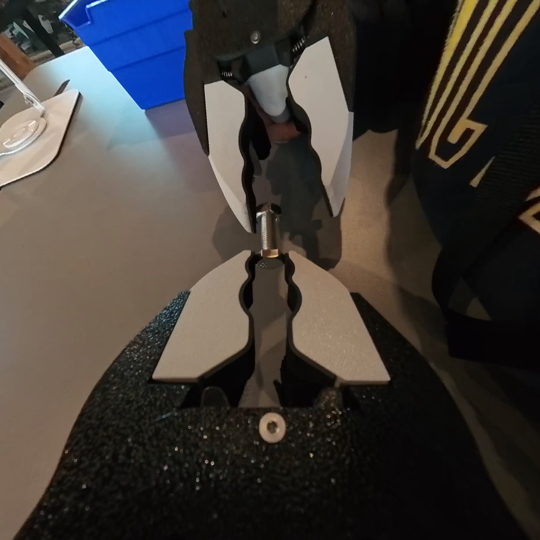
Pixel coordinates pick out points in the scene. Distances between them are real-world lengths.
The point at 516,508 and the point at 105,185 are 40.7cm apart.
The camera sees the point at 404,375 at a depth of 6.4cm.
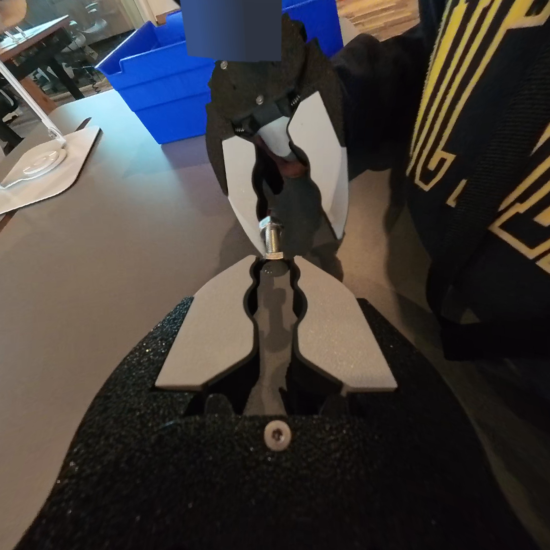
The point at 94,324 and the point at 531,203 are 29.2cm apart.
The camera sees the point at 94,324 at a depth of 20.5cm.
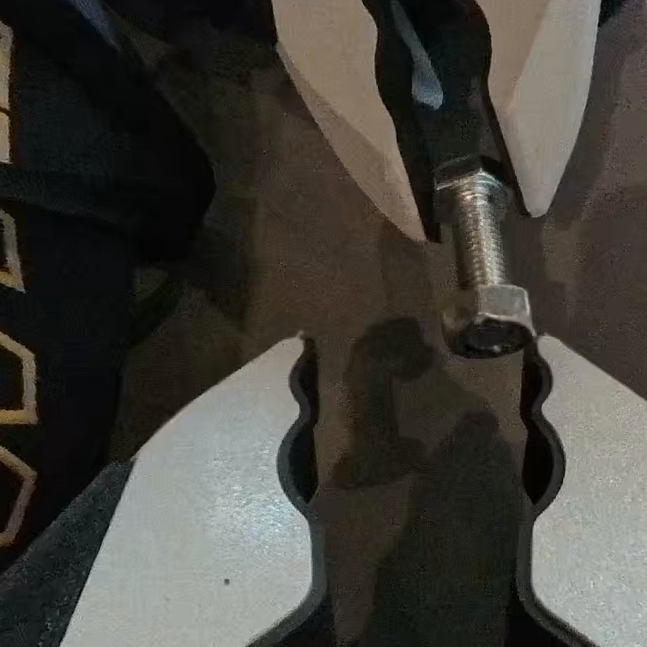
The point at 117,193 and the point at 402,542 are 11.6cm apart.
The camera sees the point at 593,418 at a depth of 9.3cm.
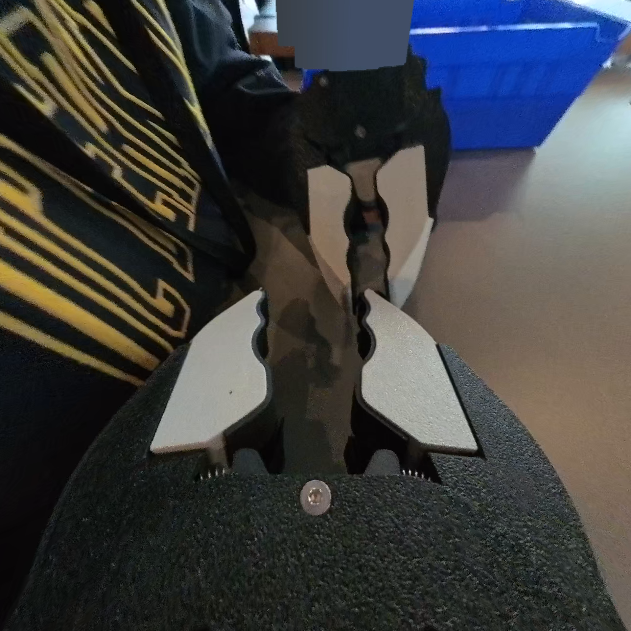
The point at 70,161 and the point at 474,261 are 25.3cm apart.
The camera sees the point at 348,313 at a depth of 16.1cm.
